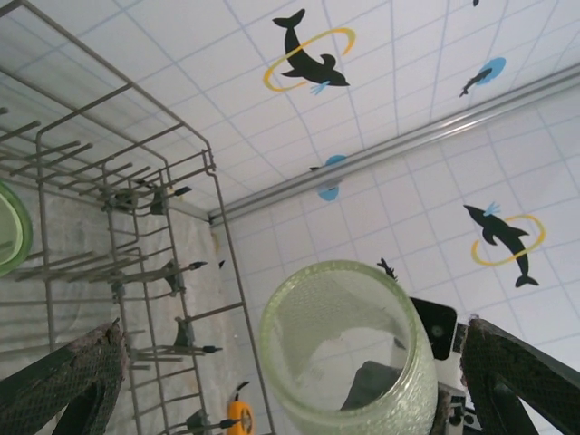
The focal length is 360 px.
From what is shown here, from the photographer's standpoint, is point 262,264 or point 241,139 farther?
point 262,264

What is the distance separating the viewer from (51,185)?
408mm

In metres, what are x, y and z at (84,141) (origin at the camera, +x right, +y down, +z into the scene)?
(-0.272, -0.103, 0.469)

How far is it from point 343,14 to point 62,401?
440mm

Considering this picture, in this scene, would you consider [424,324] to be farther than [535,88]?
No

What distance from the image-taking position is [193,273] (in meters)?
0.65

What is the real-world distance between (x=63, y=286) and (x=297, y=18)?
1.275 ft

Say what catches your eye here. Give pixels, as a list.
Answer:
- pale green cup (349, 353)

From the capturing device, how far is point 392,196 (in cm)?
75.1

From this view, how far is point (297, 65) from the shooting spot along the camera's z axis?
460 mm

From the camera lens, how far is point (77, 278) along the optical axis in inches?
15.04

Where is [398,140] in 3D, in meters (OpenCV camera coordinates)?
(0.228, -0.163, 0.738)

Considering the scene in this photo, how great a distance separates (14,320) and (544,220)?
0.81 meters

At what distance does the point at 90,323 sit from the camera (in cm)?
39.6

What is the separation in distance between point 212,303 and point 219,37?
46.9 centimetres

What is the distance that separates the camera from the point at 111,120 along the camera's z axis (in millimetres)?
451

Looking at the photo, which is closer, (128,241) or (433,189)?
(128,241)

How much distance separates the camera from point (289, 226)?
2.649 ft
